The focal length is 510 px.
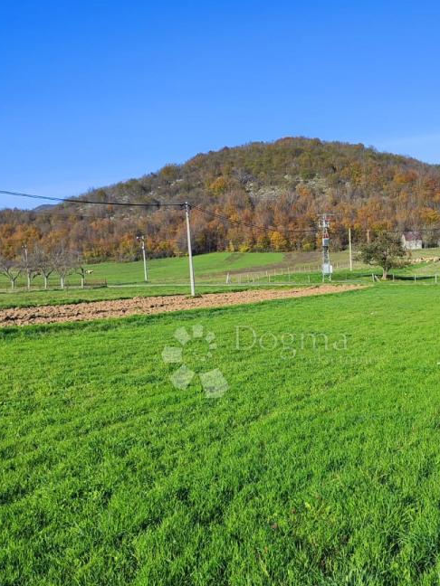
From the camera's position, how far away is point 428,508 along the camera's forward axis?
13.3ft

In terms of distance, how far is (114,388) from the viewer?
9.72 m

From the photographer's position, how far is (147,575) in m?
3.35

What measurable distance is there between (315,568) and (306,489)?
138cm

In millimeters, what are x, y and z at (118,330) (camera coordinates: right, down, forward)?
(-3986, 1607, 20850)

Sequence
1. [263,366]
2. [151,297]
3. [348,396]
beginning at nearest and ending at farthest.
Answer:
[348,396] → [263,366] → [151,297]

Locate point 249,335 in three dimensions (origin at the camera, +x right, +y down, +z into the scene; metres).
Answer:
(1.05, 1.53, 17.75)

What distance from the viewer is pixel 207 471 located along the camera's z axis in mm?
5282

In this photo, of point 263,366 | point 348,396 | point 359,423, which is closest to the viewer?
point 359,423

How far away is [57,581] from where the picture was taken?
11.1 ft

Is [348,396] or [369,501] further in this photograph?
[348,396]

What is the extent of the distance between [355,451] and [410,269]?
7024 cm

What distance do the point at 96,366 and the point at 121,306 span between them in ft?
62.7

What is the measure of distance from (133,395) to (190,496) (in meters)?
4.58

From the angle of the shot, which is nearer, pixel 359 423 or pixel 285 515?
pixel 285 515

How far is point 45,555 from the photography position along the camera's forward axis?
3759 millimetres

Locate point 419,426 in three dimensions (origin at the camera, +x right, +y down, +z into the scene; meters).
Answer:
(2.71, 1.82, 6.57)

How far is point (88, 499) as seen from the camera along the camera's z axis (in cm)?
474

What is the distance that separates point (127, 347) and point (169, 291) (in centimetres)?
3408

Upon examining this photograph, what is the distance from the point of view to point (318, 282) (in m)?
58.2

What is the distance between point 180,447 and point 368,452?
2.27 meters

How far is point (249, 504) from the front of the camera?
4.45 metres

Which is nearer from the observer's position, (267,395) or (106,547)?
(106,547)
